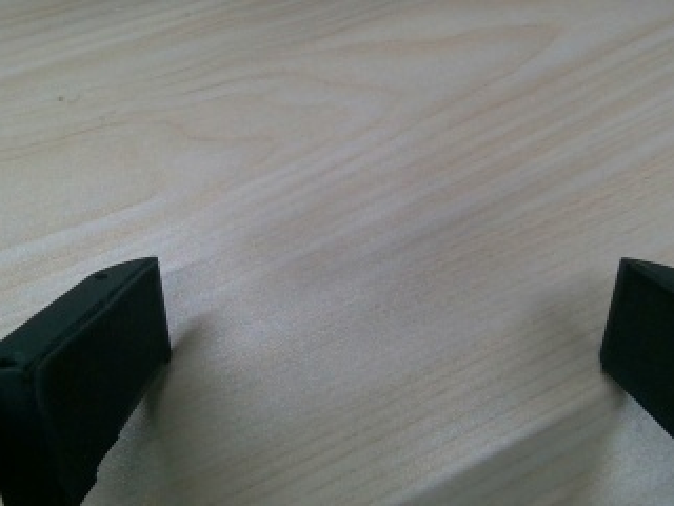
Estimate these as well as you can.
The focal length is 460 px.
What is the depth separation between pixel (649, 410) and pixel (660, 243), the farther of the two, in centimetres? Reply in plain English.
It's 3.2 cm farther away.
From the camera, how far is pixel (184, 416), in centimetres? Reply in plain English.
Somewhere near 9.3 cm.
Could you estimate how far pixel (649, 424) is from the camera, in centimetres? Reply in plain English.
9.0 cm or so.
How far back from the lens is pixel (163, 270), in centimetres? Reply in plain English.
10.7 cm, roughly.
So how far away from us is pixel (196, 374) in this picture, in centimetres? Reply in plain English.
Maybe 9.7 cm.
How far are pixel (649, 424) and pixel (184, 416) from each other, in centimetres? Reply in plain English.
Roughly 9.4 cm in a straight line.
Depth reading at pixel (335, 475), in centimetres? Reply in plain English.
Estimated at 8.8 cm.
